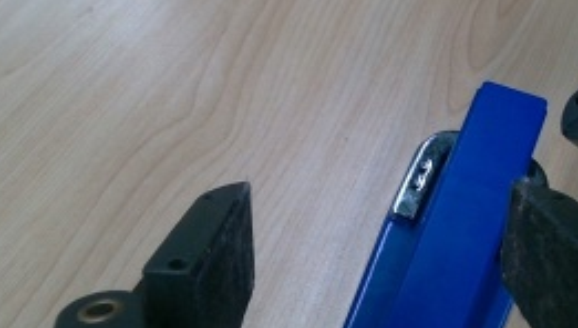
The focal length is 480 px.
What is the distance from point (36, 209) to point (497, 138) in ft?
0.662

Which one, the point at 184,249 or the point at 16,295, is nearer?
the point at 184,249

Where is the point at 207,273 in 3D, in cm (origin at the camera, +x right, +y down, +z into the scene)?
(-1.3, 1.7, 7.5)

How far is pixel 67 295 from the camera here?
0.678ft

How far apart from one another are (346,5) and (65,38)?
157mm

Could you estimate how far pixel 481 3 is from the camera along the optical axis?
0.821 feet

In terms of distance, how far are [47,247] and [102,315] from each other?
6.77 inches

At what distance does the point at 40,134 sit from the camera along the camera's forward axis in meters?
0.252

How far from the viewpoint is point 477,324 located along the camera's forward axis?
0.164 metres

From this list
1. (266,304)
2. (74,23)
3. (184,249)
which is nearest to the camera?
(184,249)

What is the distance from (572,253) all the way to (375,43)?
0.629 feet

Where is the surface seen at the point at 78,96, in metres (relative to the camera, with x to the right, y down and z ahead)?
(-0.108, -0.034, 0.260)

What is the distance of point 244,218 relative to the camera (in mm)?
98

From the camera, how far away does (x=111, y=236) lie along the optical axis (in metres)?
0.218

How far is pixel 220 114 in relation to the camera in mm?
241

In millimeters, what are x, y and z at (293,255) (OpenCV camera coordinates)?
(2, 38, 200)

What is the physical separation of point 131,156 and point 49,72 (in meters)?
0.078

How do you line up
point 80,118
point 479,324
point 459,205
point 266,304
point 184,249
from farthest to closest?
point 80,118 → point 266,304 → point 479,324 → point 459,205 → point 184,249

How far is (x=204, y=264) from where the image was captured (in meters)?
0.075

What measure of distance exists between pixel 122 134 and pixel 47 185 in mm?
41

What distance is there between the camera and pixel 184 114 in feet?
0.801

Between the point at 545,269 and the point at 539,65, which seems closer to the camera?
the point at 545,269

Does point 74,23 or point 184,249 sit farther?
point 74,23
